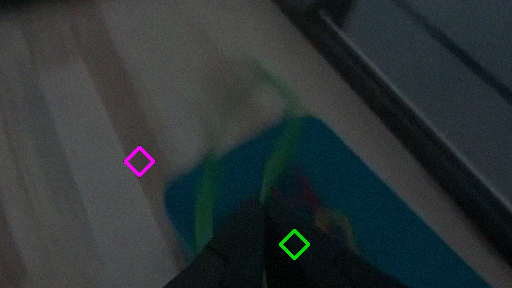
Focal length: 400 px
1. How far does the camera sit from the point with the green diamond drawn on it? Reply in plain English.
About 77 mm from the camera.
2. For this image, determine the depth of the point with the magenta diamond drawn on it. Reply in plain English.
The point with the magenta diamond drawn on it sits about 316 mm away.
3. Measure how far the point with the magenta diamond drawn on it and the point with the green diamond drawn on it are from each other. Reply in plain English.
Estimated: 260 mm.
